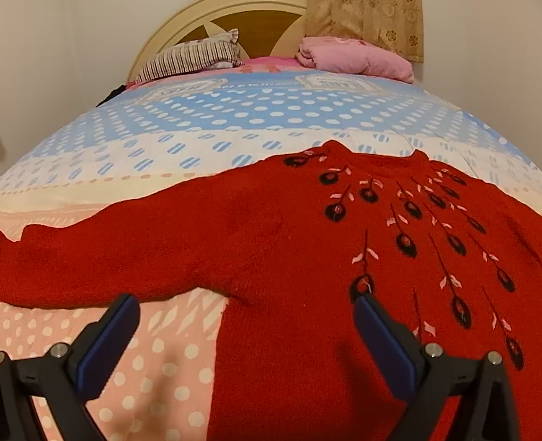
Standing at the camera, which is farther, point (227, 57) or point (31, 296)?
point (227, 57)

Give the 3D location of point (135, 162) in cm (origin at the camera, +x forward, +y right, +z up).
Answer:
(33.5, -19.9, 8.7)

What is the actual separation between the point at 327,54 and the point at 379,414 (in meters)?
1.237

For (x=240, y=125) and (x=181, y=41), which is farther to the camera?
(x=181, y=41)

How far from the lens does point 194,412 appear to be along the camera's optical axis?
108 mm

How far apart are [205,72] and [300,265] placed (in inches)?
48.41

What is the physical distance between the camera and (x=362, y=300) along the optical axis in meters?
0.105

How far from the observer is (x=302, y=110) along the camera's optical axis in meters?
0.502

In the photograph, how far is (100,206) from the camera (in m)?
0.256

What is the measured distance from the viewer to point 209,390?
0.391 ft

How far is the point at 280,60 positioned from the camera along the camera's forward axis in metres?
1.207

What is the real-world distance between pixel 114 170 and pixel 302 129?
303 mm

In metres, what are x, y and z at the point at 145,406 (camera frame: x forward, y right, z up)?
(0.106, -0.068, -0.107)

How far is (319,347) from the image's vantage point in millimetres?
135

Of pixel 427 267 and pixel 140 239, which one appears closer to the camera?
pixel 427 267

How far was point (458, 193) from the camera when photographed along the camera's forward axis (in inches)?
10.30

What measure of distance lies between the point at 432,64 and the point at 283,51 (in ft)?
3.535
